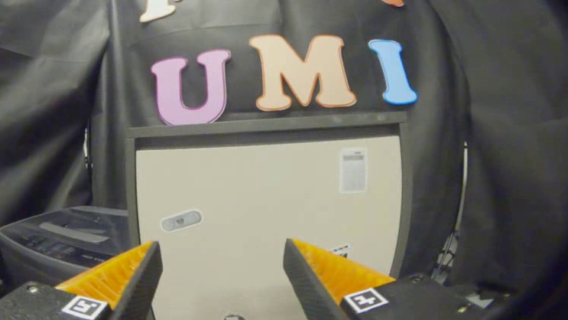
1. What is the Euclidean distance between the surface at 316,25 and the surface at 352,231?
I get 24.7 in.
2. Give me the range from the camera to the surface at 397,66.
Estimated at 24.9 in.
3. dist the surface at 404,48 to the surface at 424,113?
They're about 9.1 in apart.
